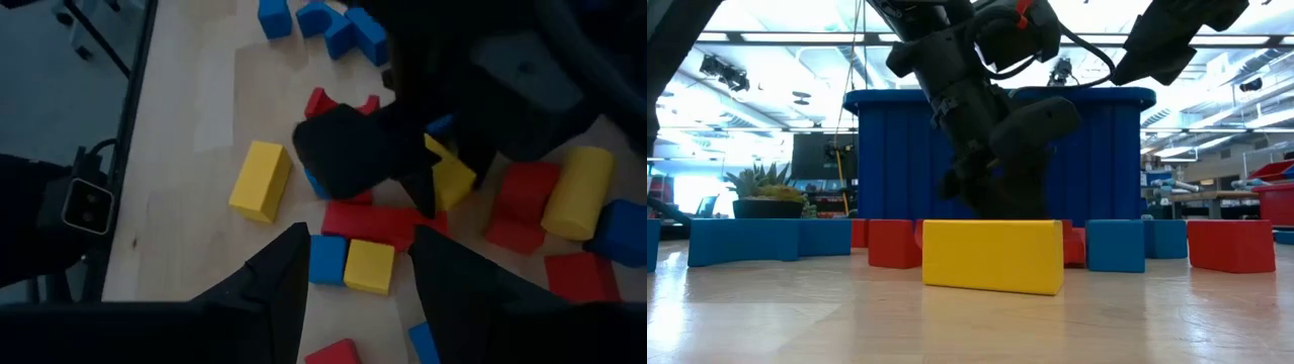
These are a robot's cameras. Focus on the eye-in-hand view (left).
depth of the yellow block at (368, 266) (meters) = 0.218
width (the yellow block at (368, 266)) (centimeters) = 3.0
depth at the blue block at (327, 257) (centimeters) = 22.6
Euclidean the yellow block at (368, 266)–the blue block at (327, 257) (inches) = 1.1
